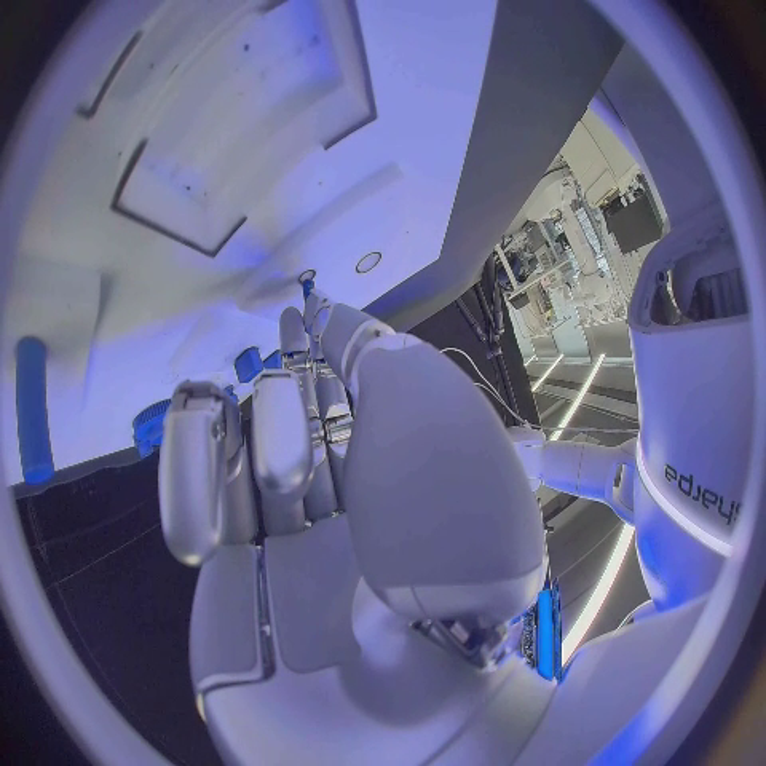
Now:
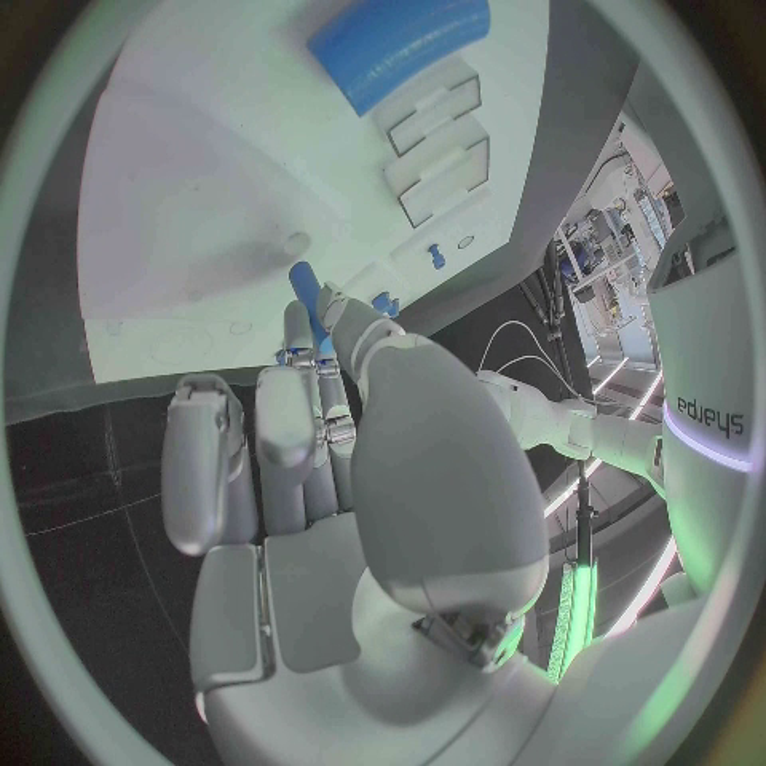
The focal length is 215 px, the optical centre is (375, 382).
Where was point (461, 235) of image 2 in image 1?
[360, 254]
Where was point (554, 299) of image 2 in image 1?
[493, 314]
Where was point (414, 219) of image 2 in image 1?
[198, 249]
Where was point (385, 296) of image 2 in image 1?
[251, 356]
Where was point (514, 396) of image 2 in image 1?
hidden
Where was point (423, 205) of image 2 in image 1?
[203, 212]
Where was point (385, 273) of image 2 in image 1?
[237, 329]
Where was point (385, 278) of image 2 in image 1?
[241, 334]
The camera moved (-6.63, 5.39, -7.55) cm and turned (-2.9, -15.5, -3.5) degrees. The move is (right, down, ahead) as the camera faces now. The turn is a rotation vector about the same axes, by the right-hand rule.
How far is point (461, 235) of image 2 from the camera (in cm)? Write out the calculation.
Match in image 1: (360, 254)
Lens distortion: too large to triangulate
Depth ≈ 20.7 cm
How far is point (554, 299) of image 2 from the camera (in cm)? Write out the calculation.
Match in image 1: (493, 314)
Lens distortion: too large to triangulate
Depth ≈ 56.5 cm
